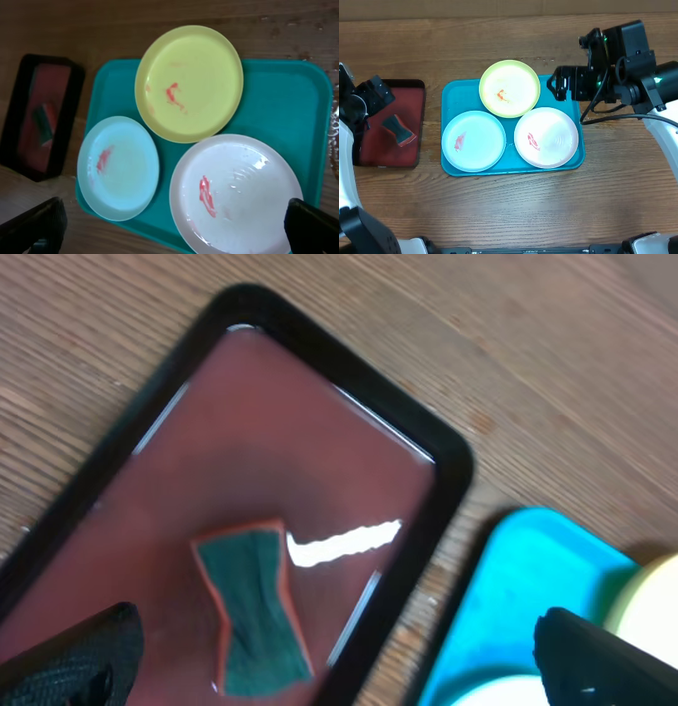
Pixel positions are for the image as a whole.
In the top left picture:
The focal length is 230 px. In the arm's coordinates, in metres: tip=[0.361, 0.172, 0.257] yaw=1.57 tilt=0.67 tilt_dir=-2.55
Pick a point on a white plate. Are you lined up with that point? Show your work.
White plate: pixel (247, 190)
Where the gripper would land, going straight down: (247, 170)
Gap right in the image: about -0.001 m
Gap up in the image: about -0.030 m
Image right, in the arm's axes = (cos(yaw), sin(yaw)) = (cos(1.57), sin(1.57)) = (0.001, 1.000)
Image up, in the arm's axes = (-sin(yaw), cos(yaw)) = (-1.000, 0.001)
Move = gap right * image right + gap up * image up = -0.001 * (0.001, 1.000) + (-0.030) * (-1.000, 0.001) = (0.030, -0.001) m
New position = tip + move = (0.361, 0.172) + (0.030, -0.001) = (0.391, 0.171) m
Distance to move = sqrt(0.030^2 + (-0.001)^2) = 0.030 m
Lined up (within 0.02 m)? 0.030 >= 0.02, so no
